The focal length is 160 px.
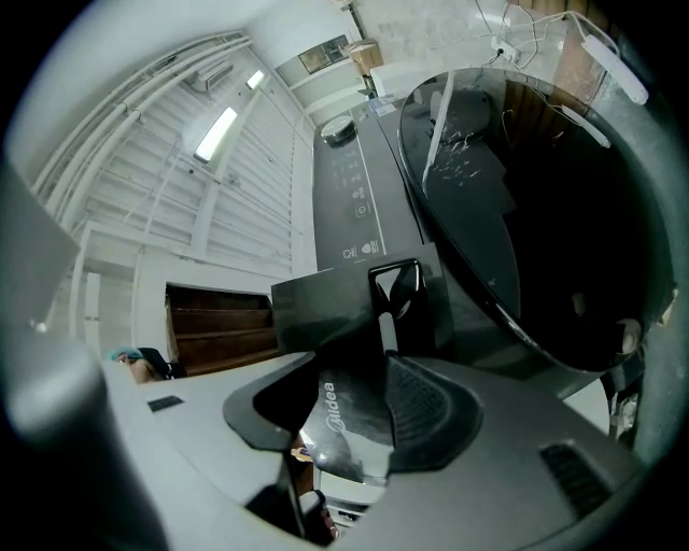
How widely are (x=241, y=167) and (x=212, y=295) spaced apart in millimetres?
2035

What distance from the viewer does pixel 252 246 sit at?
212.2cm

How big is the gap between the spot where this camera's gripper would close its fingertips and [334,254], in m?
0.121

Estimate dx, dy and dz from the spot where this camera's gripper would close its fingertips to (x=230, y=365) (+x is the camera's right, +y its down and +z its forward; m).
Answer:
(-0.941, 0.690, 0.945)

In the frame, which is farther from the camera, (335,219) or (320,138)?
(320,138)

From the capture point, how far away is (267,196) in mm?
2562

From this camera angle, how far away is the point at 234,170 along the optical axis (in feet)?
6.262

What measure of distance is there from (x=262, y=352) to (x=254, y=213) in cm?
198.5

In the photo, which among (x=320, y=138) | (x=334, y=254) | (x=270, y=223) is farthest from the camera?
(x=270, y=223)

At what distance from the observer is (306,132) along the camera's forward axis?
13.234ft

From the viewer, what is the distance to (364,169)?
202mm

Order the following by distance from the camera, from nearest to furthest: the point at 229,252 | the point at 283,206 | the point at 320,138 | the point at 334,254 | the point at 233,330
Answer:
the point at 334,254
the point at 320,138
the point at 233,330
the point at 229,252
the point at 283,206

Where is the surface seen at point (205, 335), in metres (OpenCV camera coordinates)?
(-1.180, 0.509, 1.045)

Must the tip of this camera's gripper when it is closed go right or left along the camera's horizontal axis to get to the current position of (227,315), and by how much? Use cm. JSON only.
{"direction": "left", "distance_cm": 119.5}

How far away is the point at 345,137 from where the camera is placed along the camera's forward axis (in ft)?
0.765

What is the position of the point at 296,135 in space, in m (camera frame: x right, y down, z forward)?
(-1.448, -3.898, 3.657)

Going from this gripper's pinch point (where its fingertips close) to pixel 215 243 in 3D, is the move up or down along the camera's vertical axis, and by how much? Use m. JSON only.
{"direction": "up", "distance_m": 0.405}

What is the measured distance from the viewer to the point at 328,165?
0.234m

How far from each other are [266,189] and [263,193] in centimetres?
12.9

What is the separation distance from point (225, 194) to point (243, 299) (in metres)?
1.438

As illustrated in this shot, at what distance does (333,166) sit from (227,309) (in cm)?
193.5

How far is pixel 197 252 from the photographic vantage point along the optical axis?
3.928 feet

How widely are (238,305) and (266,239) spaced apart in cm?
116.2

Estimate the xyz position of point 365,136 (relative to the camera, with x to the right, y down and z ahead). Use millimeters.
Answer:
(28, -221, 216)

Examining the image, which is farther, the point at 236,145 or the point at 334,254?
the point at 236,145

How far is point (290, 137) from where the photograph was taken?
3.416 meters

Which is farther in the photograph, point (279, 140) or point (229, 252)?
point (279, 140)
